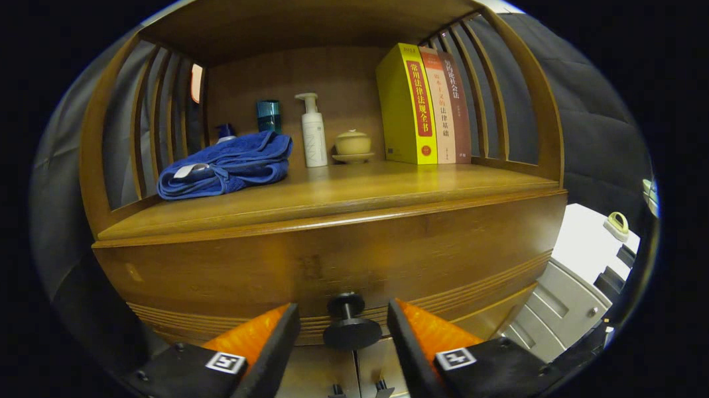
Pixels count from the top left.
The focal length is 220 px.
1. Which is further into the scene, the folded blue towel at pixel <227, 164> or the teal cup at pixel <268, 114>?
The teal cup.
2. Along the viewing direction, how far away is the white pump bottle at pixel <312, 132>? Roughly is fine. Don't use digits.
Eighteen inches.
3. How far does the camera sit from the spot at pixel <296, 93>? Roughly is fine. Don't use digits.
Nineteen inches.
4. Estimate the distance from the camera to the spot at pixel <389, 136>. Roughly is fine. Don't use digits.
Nineteen inches.
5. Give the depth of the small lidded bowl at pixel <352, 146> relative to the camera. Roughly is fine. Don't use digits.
Eighteen inches.
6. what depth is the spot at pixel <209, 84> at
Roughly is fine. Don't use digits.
Sixteen inches.
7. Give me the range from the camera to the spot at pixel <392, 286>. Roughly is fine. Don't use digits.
Six inches.
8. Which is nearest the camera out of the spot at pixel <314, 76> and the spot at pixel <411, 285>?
The spot at pixel <411, 285>.
